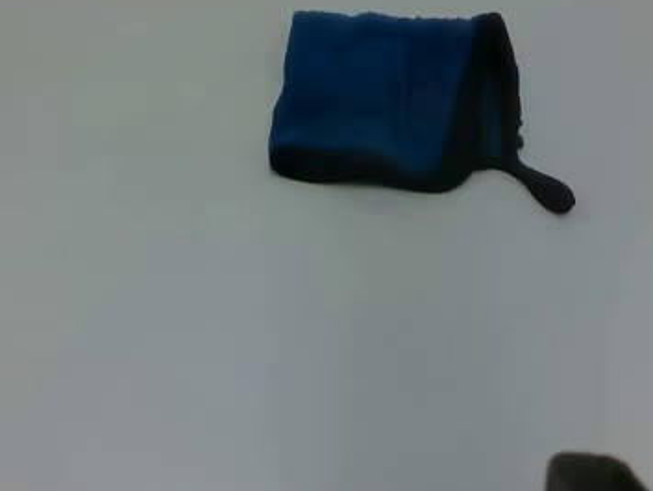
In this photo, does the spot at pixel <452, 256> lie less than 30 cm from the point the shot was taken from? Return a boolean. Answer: false
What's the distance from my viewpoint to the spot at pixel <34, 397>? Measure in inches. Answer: approximately 19.3 in
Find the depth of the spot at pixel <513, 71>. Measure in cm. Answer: approximately 59.2 cm
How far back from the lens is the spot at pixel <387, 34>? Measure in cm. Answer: approximately 59.8 cm
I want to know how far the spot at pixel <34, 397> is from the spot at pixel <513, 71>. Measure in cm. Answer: approximately 29.3 cm
